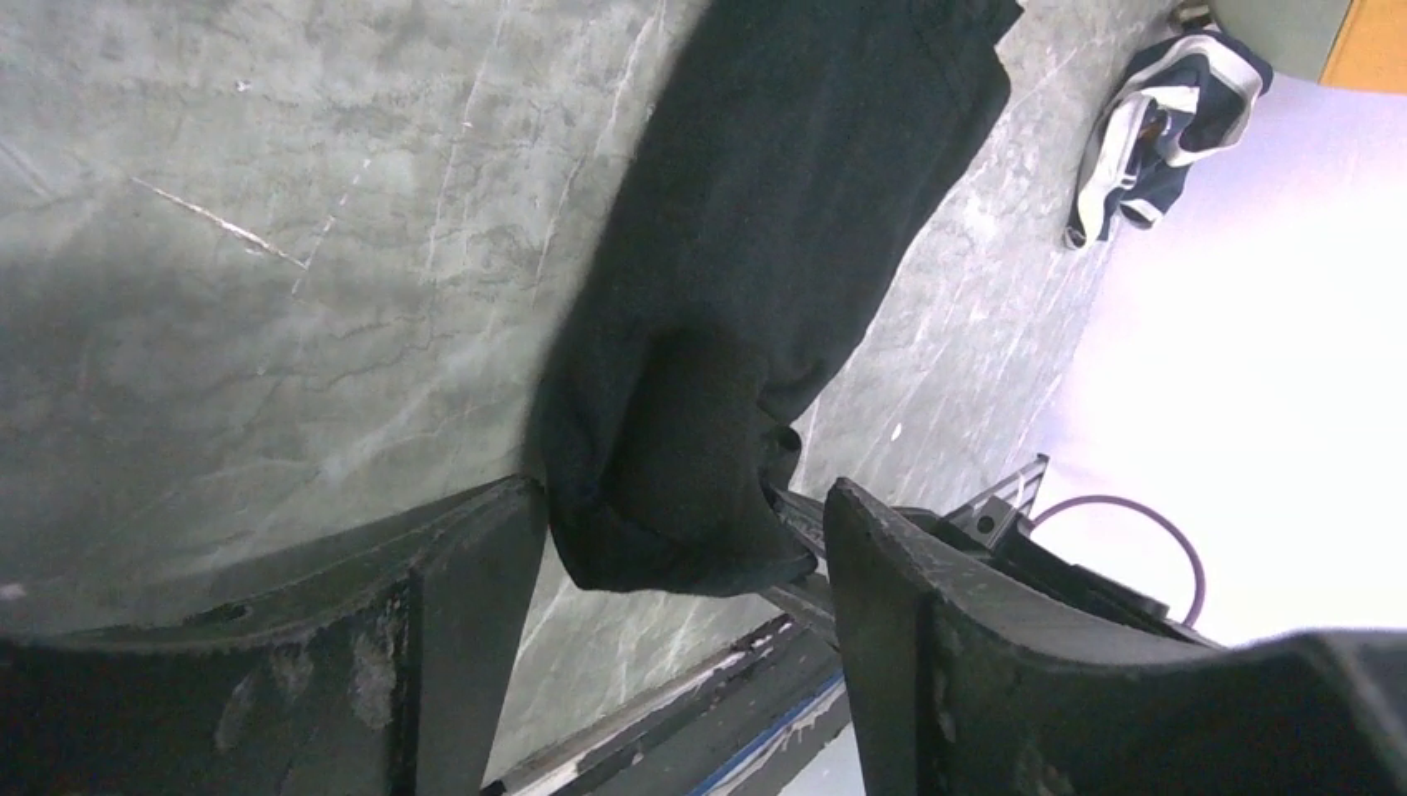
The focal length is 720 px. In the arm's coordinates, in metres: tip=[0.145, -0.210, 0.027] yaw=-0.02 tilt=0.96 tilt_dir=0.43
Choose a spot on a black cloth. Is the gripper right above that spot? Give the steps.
Black cloth: at (833, 100)
Going straight down, the gripper lands at: (591, 446)
Error right in the image ~ 0.061 m
Error up in the image ~ 0.069 m
Image right, in the arm's axes = (cos(yaw), sin(yaw)) = (cos(-0.02), sin(-0.02)) = (1.000, -0.020)
Image up, in the arm's axes = (-sin(yaw), cos(yaw)) = (0.020, 1.000)
Move = error right * image right + error up * image up = 0.061 * (1.000, -0.020) + 0.069 * (0.020, 1.000) = (0.062, 0.068) m
Goal = tip + move = (0.145, -0.210) + (0.062, 0.068) = (0.207, -0.142) m
Length of the move = sqrt(0.062**2 + 0.068**2) = 0.092 m
Lined up (within 0.02 m)? 0.092 >= 0.02, so no
